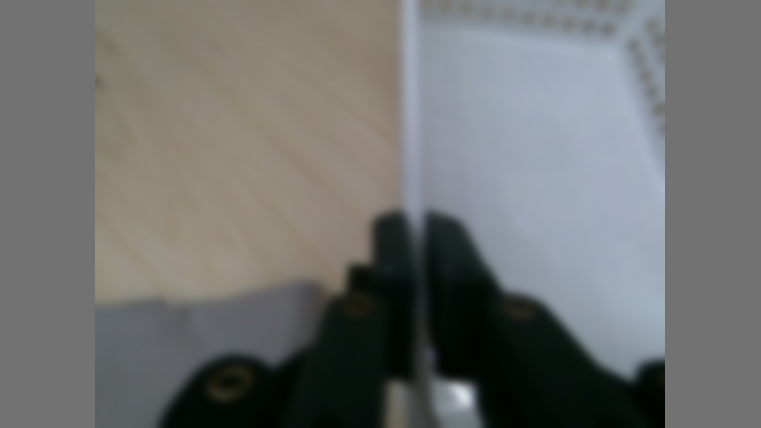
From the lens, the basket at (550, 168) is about 0.23 m away.
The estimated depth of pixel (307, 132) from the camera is 0.25 m.
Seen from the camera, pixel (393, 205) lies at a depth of 0.22 m.
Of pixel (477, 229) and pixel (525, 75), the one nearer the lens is pixel (477, 229).
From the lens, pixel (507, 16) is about 0.26 m away.
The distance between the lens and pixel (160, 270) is 0.21 m.
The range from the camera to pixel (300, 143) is 0.25 m.
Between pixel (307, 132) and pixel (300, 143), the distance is 0.01 m.
